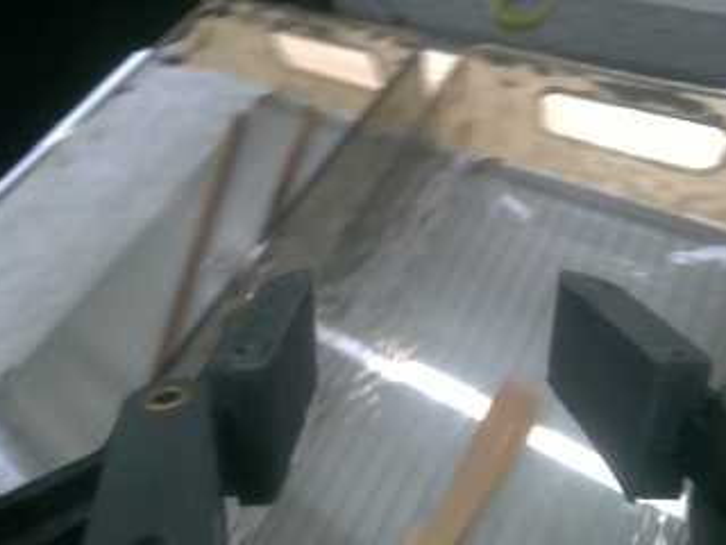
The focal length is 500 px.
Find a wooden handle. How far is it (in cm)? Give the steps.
Pixel: (504, 425)
Edge pixels: (463, 460), (496, 480)
Span in pixels = √((496 − 463)² + (480 − 460)²) = 39 px
Actual span ≈ 1.5 cm
Depth = focal length × actual span ÷ span in pixels = 500 × 1.5 ÷ 39 = 19.2 cm
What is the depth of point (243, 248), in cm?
29.1
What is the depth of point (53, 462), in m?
0.25
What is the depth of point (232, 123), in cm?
34.6
